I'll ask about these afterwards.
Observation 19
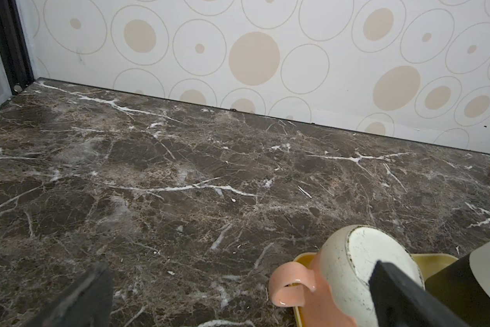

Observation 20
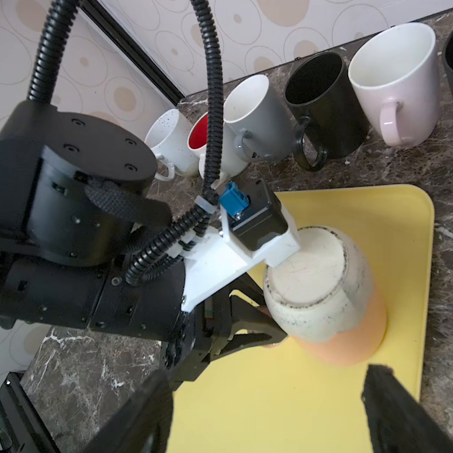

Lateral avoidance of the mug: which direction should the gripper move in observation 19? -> left
